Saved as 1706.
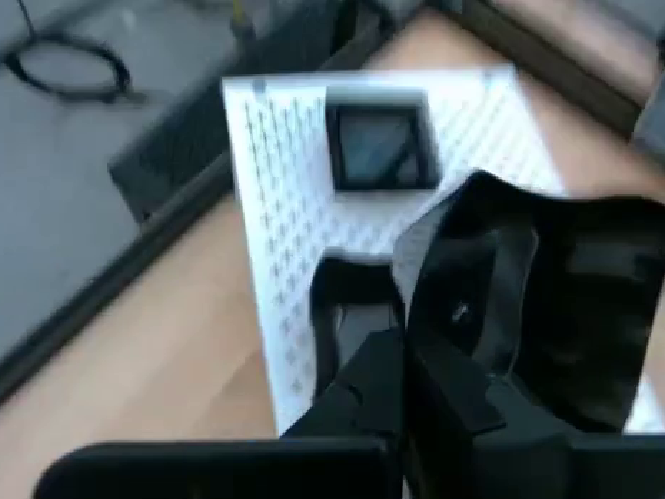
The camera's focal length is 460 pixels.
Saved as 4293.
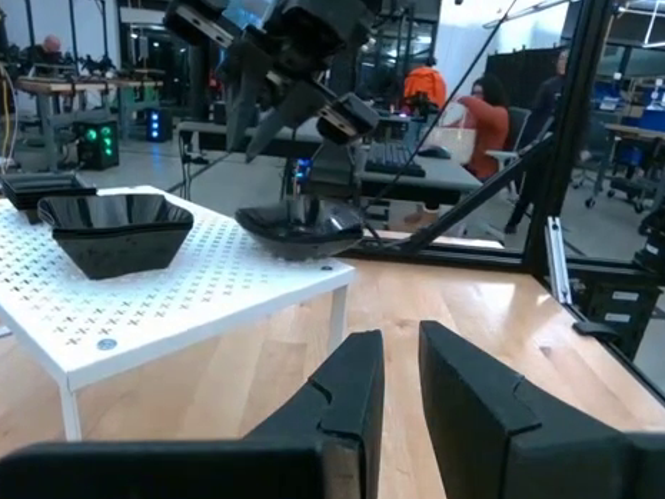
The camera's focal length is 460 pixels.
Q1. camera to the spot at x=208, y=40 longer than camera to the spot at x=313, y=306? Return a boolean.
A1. False

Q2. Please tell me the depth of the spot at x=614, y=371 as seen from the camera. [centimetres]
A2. 50.7

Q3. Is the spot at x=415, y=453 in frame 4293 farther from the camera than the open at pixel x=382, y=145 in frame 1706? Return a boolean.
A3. True

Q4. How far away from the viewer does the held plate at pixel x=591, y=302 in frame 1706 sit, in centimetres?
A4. 12.3

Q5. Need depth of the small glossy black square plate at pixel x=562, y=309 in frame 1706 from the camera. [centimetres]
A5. 12.5

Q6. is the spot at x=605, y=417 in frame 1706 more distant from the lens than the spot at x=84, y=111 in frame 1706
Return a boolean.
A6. False

